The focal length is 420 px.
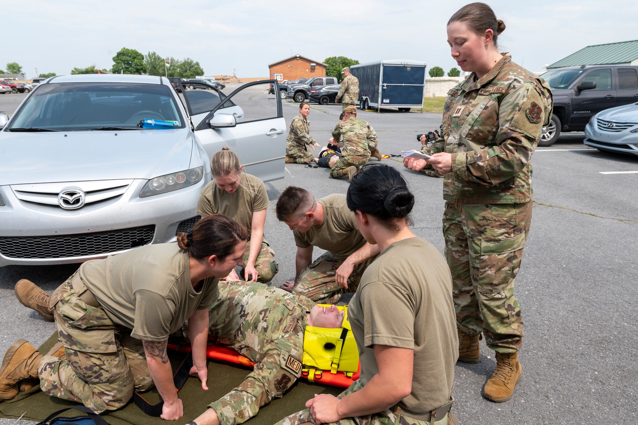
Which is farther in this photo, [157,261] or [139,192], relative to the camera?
[139,192]

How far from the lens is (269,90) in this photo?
131 feet

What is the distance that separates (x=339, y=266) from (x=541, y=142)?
990cm

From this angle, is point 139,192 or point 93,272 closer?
point 93,272

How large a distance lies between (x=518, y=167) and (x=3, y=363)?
125 inches

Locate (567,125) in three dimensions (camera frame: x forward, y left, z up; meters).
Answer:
(11.00, -6.54, 2.27)

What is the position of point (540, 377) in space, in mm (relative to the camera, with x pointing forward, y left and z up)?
(2713, -1436, -1071)

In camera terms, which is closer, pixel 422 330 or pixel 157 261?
pixel 422 330

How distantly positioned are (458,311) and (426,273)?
1.42 meters

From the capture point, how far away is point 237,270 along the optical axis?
13.6 feet

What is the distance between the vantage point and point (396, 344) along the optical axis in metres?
1.41

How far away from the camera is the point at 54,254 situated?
3.34 m

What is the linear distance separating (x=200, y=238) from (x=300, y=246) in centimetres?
163

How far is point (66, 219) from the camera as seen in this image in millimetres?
3221

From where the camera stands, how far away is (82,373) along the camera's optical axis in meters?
2.33

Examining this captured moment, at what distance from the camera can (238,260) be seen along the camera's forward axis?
85.0 inches

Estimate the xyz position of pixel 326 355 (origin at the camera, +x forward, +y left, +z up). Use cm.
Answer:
(264, -5, -90)

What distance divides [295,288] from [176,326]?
4.34 ft

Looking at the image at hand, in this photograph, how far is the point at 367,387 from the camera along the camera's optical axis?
5.09 feet

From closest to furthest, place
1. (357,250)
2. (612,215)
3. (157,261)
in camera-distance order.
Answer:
(157,261), (357,250), (612,215)

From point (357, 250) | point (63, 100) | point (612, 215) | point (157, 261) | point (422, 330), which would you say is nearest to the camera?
point (422, 330)

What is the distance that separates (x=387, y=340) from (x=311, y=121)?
16012mm

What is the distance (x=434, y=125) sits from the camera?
54.3ft
